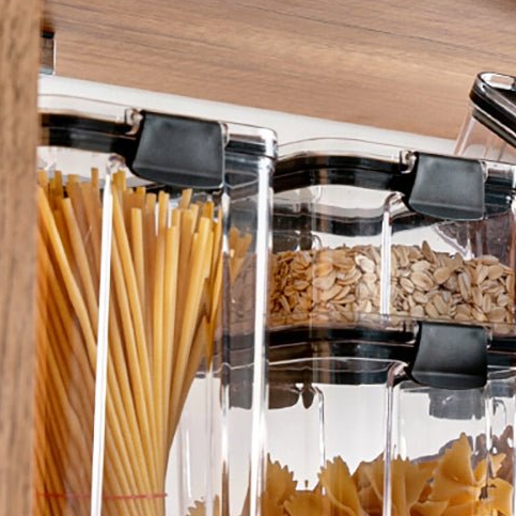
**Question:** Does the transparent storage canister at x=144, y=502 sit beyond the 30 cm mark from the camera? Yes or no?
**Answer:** Yes.

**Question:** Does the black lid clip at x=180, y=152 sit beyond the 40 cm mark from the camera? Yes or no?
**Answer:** Yes.

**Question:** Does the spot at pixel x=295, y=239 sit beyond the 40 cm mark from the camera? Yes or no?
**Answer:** Yes.

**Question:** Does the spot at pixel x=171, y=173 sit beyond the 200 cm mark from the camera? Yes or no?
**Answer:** No.

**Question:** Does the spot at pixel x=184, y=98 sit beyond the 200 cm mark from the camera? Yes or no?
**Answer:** No.

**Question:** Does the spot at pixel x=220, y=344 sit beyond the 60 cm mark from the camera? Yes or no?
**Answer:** Yes.

